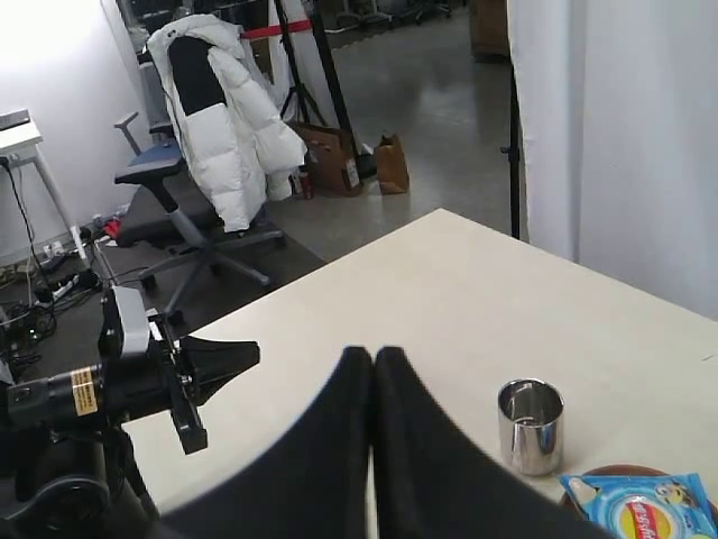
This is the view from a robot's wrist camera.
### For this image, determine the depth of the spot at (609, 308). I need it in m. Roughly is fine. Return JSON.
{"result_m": 0.8}

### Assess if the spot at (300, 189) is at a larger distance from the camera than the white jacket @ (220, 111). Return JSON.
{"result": true}

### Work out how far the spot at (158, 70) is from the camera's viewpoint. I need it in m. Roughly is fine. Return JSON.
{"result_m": 2.0}

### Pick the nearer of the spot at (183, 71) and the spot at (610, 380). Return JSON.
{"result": "spot at (610, 380)"}

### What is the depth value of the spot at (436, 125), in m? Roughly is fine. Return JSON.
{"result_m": 3.6}

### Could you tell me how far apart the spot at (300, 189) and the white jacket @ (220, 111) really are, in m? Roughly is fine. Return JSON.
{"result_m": 1.2}

